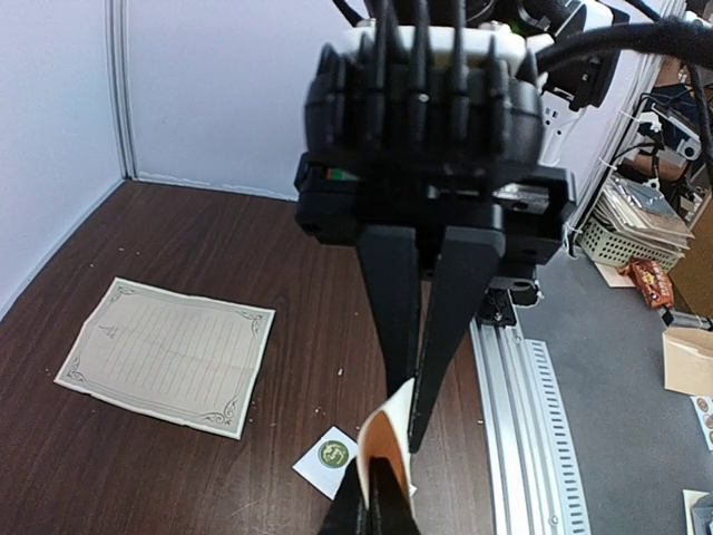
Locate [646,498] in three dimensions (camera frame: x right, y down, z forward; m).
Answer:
(0.381, 0.298, 0.351)

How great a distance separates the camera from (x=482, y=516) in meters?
0.335

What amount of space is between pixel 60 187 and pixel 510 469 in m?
0.830

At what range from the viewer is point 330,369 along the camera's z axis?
44.9 cm

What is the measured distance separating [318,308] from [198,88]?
1.626ft

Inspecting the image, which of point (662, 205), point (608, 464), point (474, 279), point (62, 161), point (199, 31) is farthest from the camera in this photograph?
point (662, 205)

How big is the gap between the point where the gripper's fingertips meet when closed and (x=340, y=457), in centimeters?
30.7

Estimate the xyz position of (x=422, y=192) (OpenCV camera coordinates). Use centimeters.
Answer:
(1.9, -2.9, 12.1)

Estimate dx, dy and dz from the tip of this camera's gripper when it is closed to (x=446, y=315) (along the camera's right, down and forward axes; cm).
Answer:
(2.4, -4.1, 2.5)

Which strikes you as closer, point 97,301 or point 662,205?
point 97,301

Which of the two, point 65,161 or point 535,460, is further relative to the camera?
point 65,161

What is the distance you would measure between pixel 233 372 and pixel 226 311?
0.317 ft

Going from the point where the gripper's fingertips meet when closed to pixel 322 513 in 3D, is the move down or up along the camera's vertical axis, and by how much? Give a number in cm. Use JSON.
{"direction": "down", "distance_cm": 17.7}

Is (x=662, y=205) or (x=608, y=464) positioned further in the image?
(x=662, y=205)

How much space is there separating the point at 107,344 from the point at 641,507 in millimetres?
732

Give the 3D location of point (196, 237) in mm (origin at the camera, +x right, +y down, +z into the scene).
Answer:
(-284, -69, 582)

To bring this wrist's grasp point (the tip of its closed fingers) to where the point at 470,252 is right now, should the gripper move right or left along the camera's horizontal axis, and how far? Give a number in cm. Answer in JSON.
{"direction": "right", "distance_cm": 3.2}

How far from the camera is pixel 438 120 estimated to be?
2.97 inches

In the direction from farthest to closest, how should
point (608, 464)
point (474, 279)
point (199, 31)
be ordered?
point (199, 31), point (608, 464), point (474, 279)

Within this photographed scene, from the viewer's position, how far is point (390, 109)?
77 mm

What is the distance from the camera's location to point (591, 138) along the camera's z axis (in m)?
0.626

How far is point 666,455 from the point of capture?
40.3cm

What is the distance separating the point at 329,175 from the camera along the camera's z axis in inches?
5.08

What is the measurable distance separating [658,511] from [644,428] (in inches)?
5.37

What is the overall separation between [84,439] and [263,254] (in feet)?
1.241

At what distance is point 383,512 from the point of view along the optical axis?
0.066 metres

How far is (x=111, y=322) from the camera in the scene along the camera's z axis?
424 mm
